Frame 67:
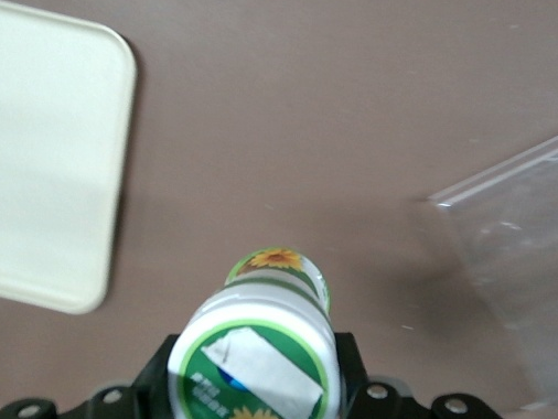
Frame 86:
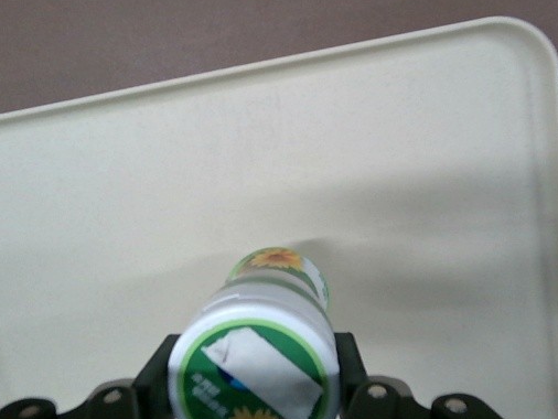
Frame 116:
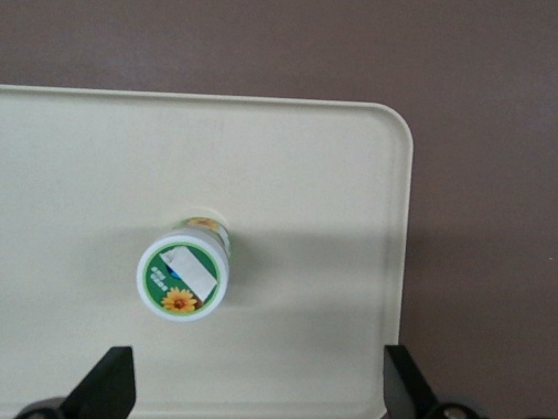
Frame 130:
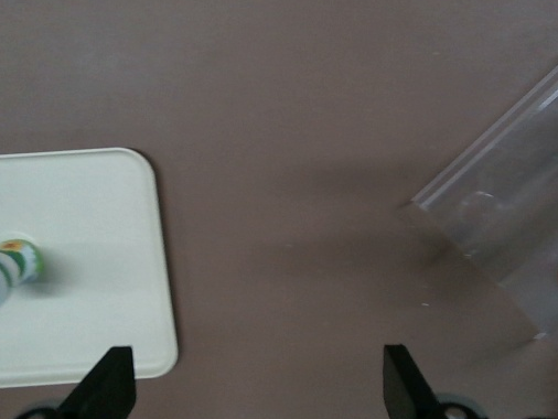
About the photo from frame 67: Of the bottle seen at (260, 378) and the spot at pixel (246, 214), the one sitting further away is the spot at pixel (246, 214).
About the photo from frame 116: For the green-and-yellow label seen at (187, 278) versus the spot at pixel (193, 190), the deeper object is the spot at pixel (193, 190).
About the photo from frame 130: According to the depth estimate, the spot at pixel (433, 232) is 47.2 centimetres from the camera.
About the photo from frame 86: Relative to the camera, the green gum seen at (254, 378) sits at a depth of 12.8 centimetres.
